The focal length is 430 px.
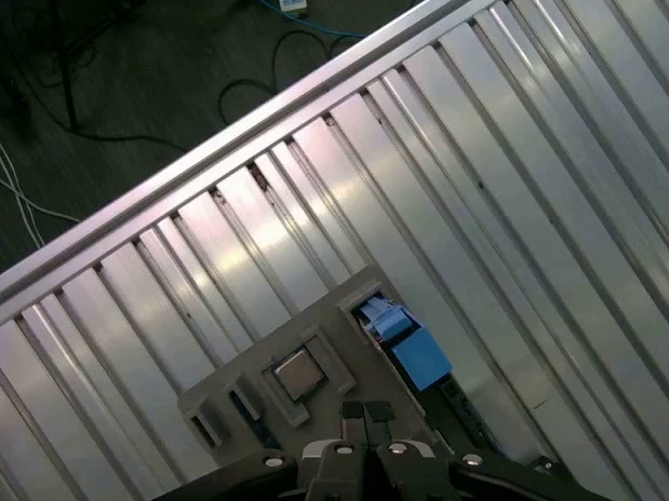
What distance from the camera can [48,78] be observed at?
1.182m

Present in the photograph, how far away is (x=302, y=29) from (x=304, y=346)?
3.597 ft

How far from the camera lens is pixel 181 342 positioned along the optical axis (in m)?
0.370

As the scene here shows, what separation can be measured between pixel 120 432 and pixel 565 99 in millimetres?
494

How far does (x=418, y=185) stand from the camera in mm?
382

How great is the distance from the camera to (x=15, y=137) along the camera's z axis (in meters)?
1.173

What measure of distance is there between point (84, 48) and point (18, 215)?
0.496m

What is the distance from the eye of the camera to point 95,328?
0.368 m

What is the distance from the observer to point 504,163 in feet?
1.265

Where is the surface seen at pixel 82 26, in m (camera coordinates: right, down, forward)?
(-0.692, -0.617, 1.175)

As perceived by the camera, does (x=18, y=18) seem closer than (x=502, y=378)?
No

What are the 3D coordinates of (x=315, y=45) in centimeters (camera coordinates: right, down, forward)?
(-5.4, -57.4, 120.2)

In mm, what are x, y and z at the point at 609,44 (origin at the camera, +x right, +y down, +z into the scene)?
(254, -190, 393)

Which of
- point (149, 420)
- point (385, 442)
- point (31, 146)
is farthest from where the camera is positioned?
point (31, 146)

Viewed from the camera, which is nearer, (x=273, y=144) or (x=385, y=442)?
(x=385, y=442)

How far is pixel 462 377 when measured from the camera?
37.5 cm

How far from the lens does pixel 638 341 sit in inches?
15.11

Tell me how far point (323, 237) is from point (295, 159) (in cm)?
7.4

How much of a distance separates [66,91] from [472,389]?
1255 millimetres

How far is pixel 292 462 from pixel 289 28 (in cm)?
129.2

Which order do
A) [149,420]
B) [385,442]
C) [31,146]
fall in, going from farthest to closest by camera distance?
[31,146] > [149,420] > [385,442]

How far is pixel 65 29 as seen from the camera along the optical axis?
1174 mm

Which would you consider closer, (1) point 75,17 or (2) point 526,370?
(2) point 526,370
